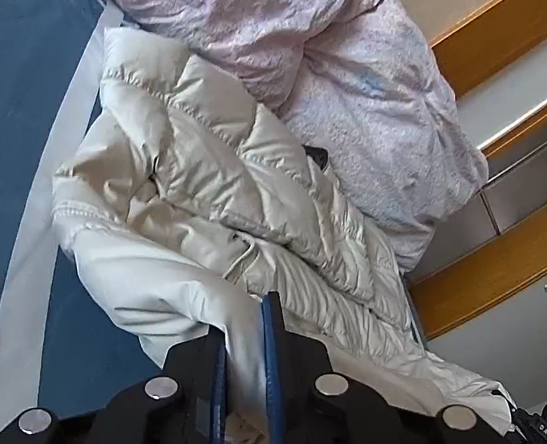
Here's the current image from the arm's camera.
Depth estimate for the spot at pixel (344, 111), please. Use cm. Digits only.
68.5
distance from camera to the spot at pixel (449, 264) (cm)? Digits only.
194.8
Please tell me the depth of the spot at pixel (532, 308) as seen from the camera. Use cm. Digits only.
185.7
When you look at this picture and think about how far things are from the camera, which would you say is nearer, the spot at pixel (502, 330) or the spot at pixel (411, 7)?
spot at pixel (411, 7)
